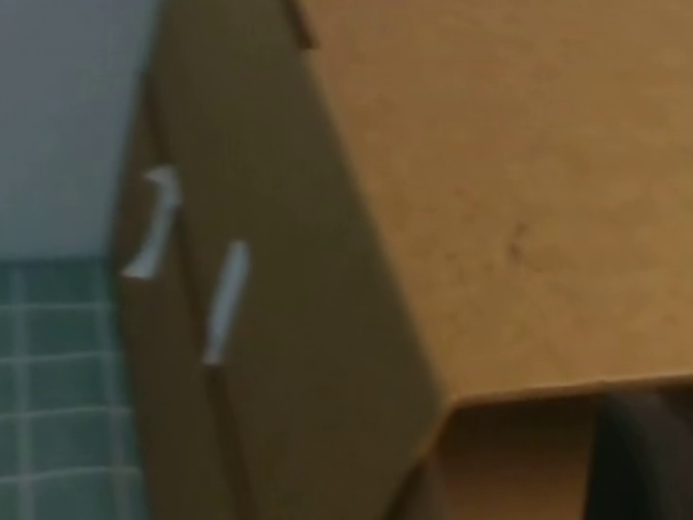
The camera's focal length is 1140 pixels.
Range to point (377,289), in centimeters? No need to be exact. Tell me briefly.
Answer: Point (377,289) is at a depth of 29 cm.
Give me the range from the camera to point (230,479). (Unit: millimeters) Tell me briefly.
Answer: Point (230,479) sits 422 mm from the camera.
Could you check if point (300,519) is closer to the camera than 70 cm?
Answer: Yep
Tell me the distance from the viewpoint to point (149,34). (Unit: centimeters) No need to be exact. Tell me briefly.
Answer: Point (149,34) is at a depth of 55 cm.
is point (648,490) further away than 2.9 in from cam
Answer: Yep
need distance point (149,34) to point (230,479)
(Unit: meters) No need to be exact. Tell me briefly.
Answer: Taking depth into account, point (149,34) and point (230,479) are 0.23 m apart.
